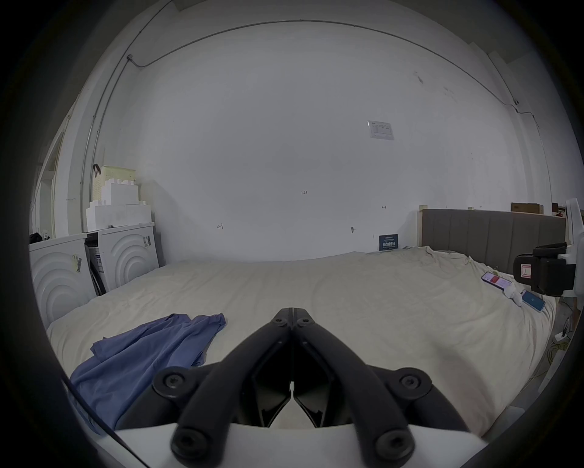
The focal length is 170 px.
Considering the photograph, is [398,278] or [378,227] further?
[378,227]

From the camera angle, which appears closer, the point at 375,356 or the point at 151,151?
the point at 375,356

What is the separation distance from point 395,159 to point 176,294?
65.88 inches

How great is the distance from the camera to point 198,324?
1.229 ft

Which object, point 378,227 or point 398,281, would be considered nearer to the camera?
point 398,281

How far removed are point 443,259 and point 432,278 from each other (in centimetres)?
27.7

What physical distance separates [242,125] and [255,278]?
3.690 feet

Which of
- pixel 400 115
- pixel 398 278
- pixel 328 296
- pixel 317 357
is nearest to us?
pixel 317 357

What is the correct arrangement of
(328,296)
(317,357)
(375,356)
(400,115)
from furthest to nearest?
(400,115)
(328,296)
(375,356)
(317,357)

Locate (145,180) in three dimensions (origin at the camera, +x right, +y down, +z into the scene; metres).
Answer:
(-1.396, -0.515, 1.189)

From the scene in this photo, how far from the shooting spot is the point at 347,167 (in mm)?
1161

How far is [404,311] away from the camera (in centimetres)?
43.2

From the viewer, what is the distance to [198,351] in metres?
0.301

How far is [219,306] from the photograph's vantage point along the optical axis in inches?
21.71

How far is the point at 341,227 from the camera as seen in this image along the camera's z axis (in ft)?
3.980

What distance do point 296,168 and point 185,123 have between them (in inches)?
43.29

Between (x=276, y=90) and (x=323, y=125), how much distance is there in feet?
1.689

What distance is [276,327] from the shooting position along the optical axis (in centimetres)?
8.4

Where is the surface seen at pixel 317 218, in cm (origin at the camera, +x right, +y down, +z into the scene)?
(17.5, -11.7, 120.9)

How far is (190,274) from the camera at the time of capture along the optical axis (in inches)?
35.00

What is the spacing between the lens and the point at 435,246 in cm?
92.8

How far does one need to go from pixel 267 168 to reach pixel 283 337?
122.8 cm

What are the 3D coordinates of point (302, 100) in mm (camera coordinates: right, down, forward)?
(75, -1052, 1093)
